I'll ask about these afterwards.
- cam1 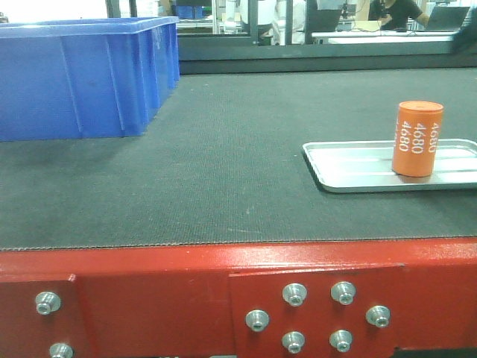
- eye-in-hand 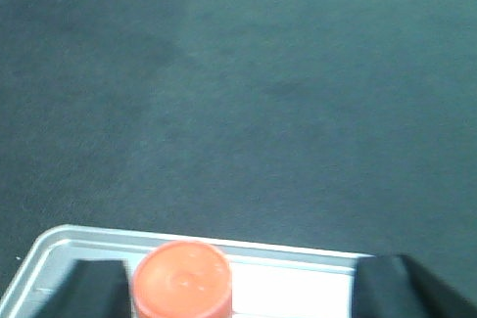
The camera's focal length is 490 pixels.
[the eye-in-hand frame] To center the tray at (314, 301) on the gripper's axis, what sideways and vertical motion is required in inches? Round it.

Right by 2 inches; down by 5 inches.

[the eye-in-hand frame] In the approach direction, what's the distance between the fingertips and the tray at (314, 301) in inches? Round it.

Around 6 inches.

